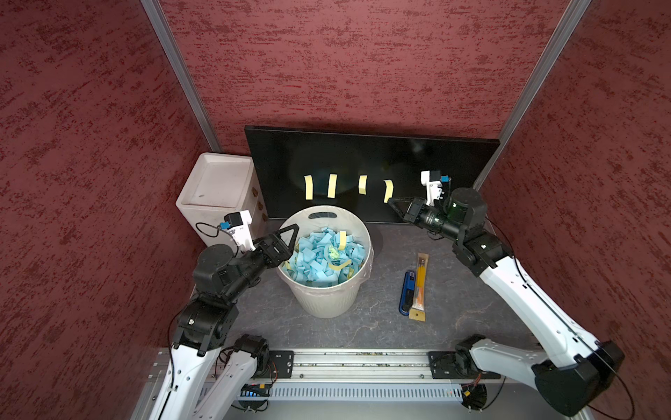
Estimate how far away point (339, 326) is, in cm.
82.6
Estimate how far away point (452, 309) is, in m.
0.870
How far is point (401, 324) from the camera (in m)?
0.829
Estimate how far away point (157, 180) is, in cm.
75.9
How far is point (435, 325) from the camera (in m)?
0.831
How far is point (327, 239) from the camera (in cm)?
77.1
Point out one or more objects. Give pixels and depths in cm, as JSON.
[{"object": "blue utility knife", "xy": [406, 298], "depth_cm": 85.9}, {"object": "blue paper scraps pile", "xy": [328, 257], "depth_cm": 74.0}, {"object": "white perforated cable duct", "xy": [274, 391], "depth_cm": 71.6}, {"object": "white plastic waste basket", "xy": [327, 266], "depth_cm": 71.3}, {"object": "aluminium mounting rail", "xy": [312, 366], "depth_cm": 76.6}, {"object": "white styrofoam box", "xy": [219, 186], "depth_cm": 89.1}]
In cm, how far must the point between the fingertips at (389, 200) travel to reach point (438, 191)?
12.5
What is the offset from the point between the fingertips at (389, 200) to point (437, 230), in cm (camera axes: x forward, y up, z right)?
-9.2, -7.0, 9.4
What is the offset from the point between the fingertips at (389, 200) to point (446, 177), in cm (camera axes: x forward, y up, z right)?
-6.3, 5.4, 12.8
